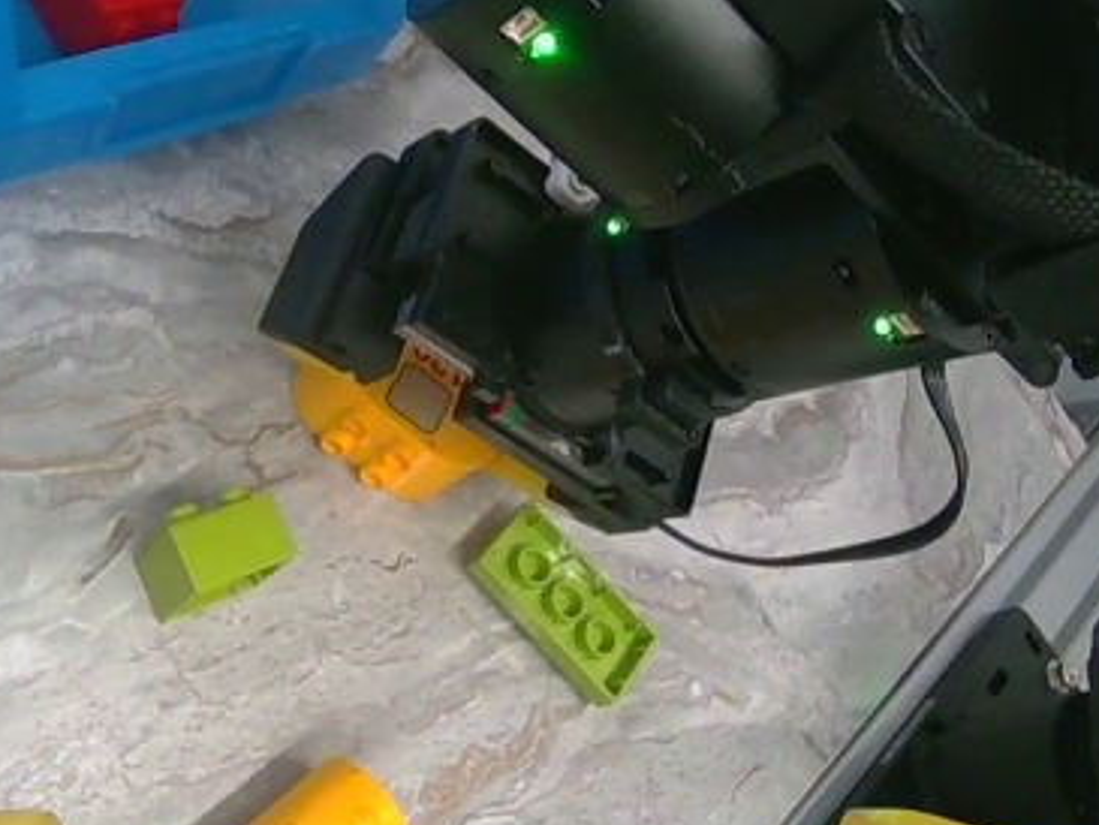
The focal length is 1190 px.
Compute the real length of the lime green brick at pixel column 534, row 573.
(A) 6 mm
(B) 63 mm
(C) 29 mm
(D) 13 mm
B
